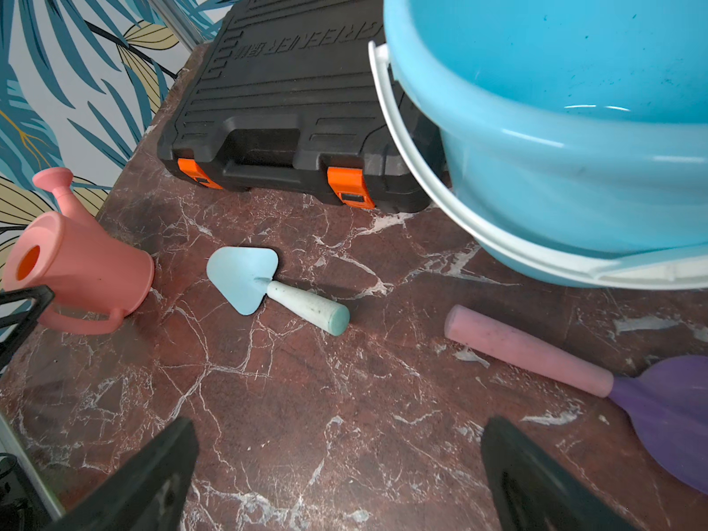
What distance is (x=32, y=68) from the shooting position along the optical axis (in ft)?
1.484

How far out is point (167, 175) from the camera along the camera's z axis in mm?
484

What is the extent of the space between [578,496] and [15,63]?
769mm

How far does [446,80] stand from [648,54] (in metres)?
0.224

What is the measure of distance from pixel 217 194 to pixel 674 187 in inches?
17.53

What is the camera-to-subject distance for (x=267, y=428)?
0.280 metres

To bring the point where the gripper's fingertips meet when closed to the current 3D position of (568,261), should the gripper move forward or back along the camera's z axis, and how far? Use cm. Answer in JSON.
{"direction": "forward", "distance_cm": 3.4}

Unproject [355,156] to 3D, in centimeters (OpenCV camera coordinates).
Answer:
(0.1, -8.7, 25.3)

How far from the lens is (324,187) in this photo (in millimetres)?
293

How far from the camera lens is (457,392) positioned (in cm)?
23.9

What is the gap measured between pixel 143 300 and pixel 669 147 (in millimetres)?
497

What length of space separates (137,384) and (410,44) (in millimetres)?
429

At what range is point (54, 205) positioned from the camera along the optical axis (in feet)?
1.681

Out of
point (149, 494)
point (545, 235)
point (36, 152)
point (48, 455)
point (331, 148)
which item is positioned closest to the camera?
point (149, 494)

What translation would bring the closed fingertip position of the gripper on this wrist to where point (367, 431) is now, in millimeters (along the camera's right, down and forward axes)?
(15, 79, 155)

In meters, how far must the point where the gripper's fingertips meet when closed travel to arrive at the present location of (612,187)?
0.113

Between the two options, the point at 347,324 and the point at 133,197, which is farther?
the point at 133,197

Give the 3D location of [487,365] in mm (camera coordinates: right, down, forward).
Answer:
(103, 72, 239)

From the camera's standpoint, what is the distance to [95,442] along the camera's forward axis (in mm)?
343

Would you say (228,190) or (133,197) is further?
(133,197)

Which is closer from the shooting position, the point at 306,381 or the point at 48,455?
the point at 306,381

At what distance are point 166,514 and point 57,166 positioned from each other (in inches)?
26.95

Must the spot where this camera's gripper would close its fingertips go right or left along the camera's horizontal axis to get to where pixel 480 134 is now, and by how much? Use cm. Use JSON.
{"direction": "right", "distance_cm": 4.9}

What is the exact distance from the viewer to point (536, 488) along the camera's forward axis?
7.5 centimetres

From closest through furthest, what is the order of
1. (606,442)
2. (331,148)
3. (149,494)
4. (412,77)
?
(149,494)
(412,77)
(606,442)
(331,148)

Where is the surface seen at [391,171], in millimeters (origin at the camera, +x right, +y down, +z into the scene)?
(30, -71, 243)

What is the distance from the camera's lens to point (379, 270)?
0.296 meters
